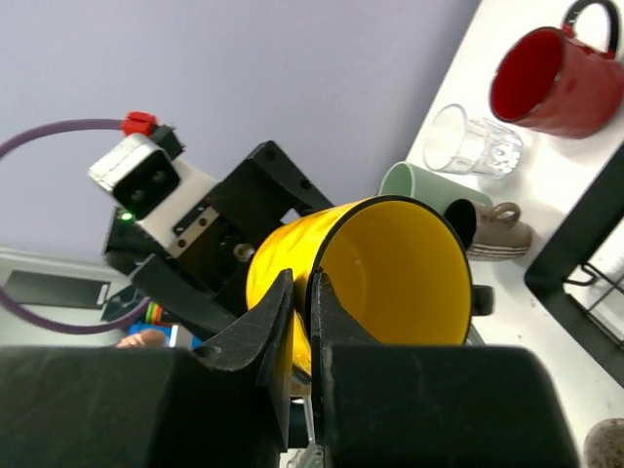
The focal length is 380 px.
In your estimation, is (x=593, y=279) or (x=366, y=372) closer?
(x=366, y=372)

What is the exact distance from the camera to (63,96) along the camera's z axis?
1.993 ft

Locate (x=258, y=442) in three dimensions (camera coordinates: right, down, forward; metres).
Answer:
(-0.012, 0.041, 0.074)

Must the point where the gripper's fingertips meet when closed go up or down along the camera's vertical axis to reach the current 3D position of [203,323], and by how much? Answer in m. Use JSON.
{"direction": "down", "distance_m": 0.038}

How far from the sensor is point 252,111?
66.7 cm

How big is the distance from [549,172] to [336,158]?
39.8 cm

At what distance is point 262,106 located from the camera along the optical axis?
66.6 cm

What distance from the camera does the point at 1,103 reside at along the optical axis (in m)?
0.601

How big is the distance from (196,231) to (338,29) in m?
0.491

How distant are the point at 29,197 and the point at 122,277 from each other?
0.741ft

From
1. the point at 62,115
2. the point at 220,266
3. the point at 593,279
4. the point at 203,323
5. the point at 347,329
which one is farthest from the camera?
the point at 62,115

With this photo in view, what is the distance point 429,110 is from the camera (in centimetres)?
71.4

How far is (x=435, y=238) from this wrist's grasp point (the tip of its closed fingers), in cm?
6.8

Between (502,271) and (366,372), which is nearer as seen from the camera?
(366,372)

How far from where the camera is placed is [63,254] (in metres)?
0.774

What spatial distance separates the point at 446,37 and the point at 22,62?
2.206ft

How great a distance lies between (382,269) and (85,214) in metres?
0.711

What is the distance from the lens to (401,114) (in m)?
0.711

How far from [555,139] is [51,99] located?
0.728 meters

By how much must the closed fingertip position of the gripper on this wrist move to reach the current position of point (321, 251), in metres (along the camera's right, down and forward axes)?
(0.006, -0.011, -0.008)

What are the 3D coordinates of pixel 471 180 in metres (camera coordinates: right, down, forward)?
(0.215, -0.072, 0.541)

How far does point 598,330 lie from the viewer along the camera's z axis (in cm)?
32.3

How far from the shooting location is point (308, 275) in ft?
0.454

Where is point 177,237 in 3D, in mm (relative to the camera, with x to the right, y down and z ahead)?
(-97, 4, 261)

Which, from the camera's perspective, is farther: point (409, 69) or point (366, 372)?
point (409, 69)

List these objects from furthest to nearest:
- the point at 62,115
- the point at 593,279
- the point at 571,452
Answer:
the point at 62,115
the point at 593,279
the point at 571,452

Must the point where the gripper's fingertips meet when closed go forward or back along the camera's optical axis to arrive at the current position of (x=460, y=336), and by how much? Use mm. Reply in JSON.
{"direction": "forward", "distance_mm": 22}
